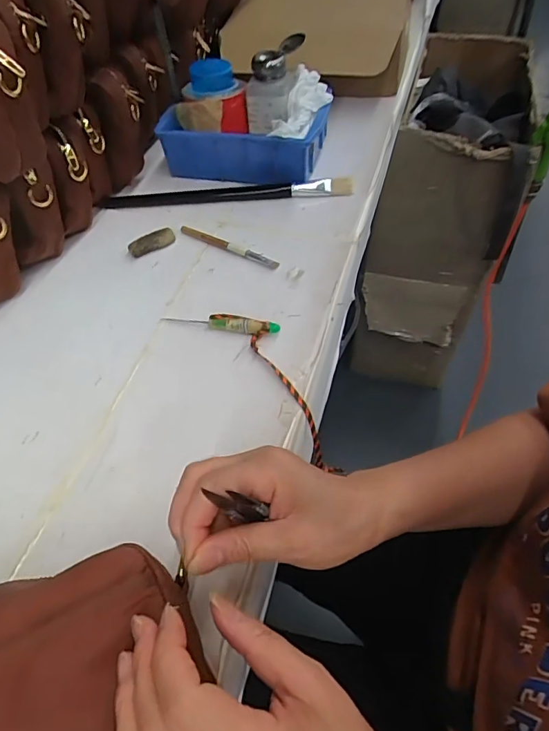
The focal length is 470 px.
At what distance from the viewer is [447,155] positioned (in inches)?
30.46

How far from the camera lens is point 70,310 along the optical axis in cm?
48.3

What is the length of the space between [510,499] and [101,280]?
0.44 meters

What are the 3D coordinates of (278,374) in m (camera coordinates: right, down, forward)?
(0.003, 0.007, 0.403)

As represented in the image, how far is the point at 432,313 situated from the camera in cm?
105.8

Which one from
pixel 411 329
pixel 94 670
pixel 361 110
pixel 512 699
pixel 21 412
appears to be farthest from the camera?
pixel 411 329

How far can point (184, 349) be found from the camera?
17.02 inches

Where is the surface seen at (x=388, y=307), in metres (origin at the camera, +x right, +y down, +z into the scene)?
(0.260, -0.134, 1.066)

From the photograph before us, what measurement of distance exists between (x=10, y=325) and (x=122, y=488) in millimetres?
235

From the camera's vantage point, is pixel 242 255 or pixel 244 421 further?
pixel 242 255

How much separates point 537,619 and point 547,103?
847mm

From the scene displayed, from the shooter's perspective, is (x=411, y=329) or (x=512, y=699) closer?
(x=512, y=699)

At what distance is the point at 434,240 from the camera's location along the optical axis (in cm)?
93.1

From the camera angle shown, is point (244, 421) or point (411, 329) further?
point (411, 329)

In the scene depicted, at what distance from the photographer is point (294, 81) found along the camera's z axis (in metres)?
0.58

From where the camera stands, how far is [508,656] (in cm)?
29.6

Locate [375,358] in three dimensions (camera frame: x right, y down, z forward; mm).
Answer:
(272, -18, 1251)

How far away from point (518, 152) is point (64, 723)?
35.43 inches

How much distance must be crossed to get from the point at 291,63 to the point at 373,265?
48.0 centimetres

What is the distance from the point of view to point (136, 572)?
0.829 ft

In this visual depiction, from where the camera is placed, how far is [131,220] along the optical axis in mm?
566

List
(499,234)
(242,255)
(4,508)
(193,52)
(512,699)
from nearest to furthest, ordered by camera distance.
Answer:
(512,699) < (4,508) < (242,255) < (193,52) < (499,234)

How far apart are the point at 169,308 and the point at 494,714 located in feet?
1.32
